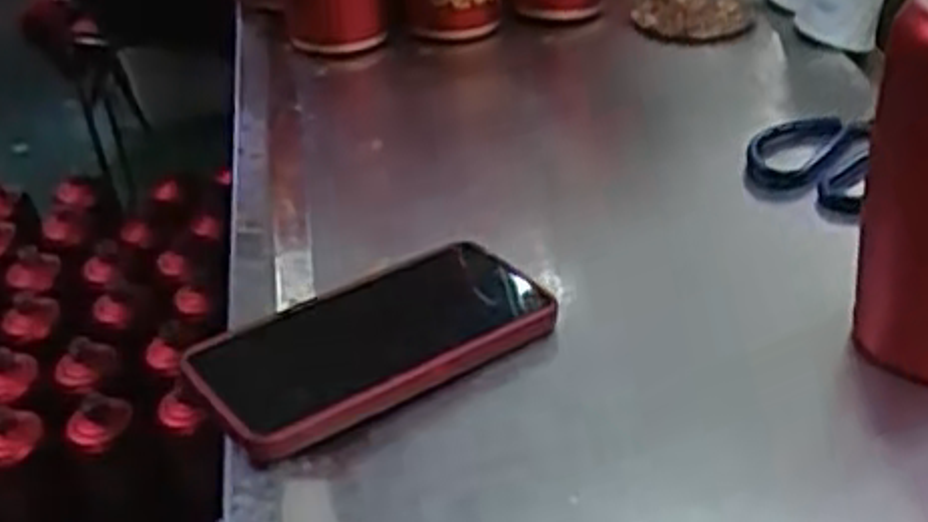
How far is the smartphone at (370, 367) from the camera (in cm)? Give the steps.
Edge pixels: (212, 413), (537, 282)
Physical size across the view ≈ 16.5 cm
Size in pixels = √((537 - 212)² + (413 - 282)²) = 350 px
Focal length ≈ 1210 px
Distance from the camera = focal length × physical size / size in pixels = 1210 × 16.5 / 350 = 57.0 cm
